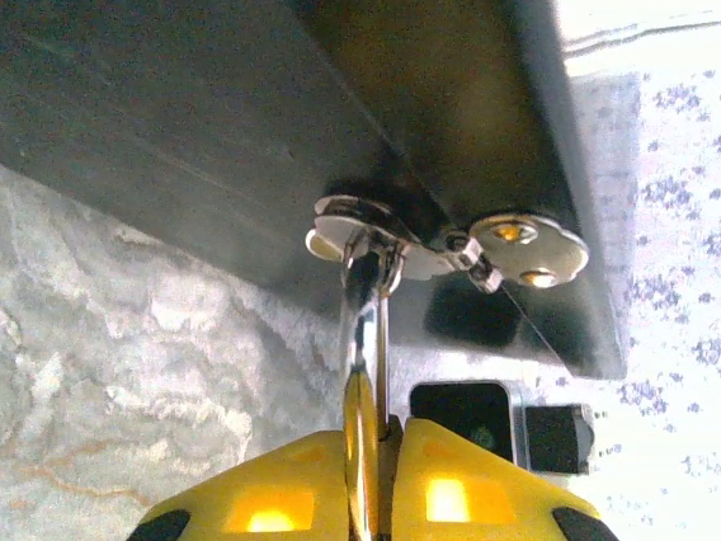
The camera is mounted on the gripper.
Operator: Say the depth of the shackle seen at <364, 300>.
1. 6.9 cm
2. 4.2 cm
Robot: 1.
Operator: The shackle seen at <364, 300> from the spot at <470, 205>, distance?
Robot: 1.9 cm
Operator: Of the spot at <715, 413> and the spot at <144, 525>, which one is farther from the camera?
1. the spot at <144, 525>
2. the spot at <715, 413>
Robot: 2.
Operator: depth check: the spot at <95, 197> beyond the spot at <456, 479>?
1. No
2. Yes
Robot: 2.
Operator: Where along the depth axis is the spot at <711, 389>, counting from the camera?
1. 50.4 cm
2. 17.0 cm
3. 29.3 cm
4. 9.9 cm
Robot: 1.
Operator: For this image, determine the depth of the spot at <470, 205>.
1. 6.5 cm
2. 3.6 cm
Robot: 1.
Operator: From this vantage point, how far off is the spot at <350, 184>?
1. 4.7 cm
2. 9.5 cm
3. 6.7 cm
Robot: 3.
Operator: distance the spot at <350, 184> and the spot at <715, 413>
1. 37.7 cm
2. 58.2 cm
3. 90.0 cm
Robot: 2.
